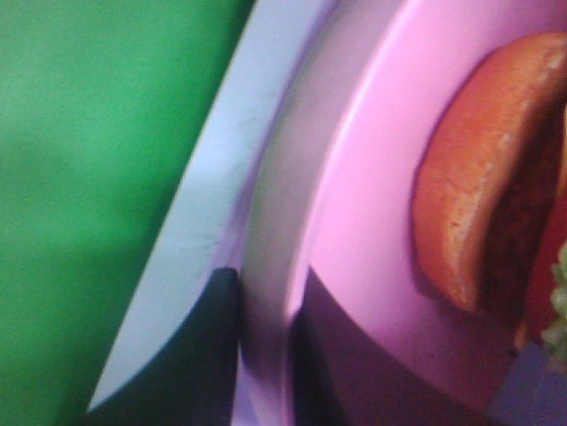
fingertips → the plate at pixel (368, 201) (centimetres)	4.6
